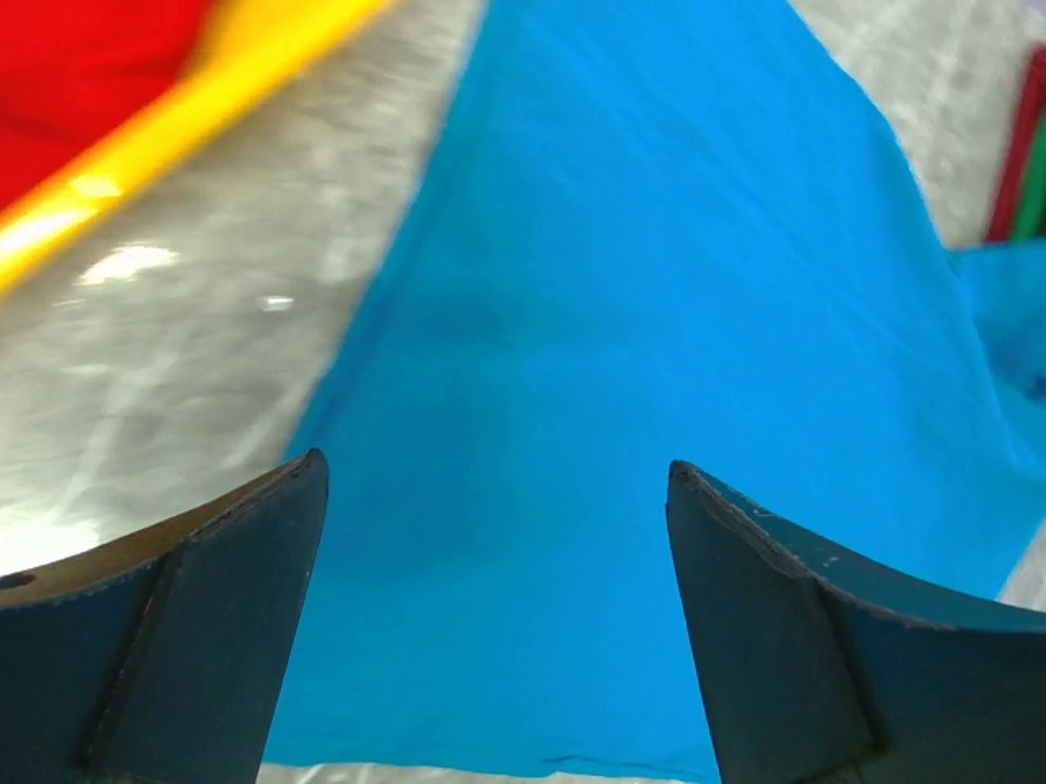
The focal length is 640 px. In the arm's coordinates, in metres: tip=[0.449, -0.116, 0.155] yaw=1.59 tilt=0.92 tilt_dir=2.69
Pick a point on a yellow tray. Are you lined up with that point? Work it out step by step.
Yellow tray: at (259, 41)
Going straight down, the gripper lands at: (340, 410)
Offset right in the image ≈ -0.039 m
Offset up in the image ≈ 0.116 m
Image right, in the arm's axes = (cos(yaw), sin(yaw)) = (cos(1.59), sin(1.59)) = (-0.019, 1.000)
Image up, in the arm's axes = (-sin(yaw), cos(yaw)) = (-1.000, -0.019)
Move = offset right × image right + offset up × image up = -0.039 × (-0.019, 1.000) + 0.116 × (-1.000, -0.019) = (-0.115, -0.041) m
Target = tip + move = (0.449, -0.116) + (-0.115, -0.041) = (0.334, -0.157) m
Length of the move = √((-0.115)² + (-0.041)²) = 0.122 m
Lined up (within 0.02 m)? 0.122 ≥ 0.02, so no
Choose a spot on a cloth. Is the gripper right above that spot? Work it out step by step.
Cloth: at (666, 252)
Going straight down, the gripper lands at: (340, 410)
Offset right in the image ≈ 0.172 m
Offset up in the image ≈ 0.077 m
Image right, in the arm's axes = (cos(yaw), sin(yaw)) = (cos(1.59), sin(1.59)) = (-0.019, 1.000)
Image up, in the arm's axes = (-sin(yaw), cos(yaw)) = (-1.000, -0.019)
Move = offset right × image right + offset up × image up = 0.172 × (-0.019, 1.000) + 0.077 × (-1.000, -0.019) = (-0.080, 0.171) m
Target = tip + move = (0.449, -0.116) + (-0.080, 0.171) = (0.369, 0.055) m
Length of the move = √((-0.080)² + 0.171²) = 0.189 m
Lined up (within 0.02 m)? 0.189 ≥ 0.02, so no
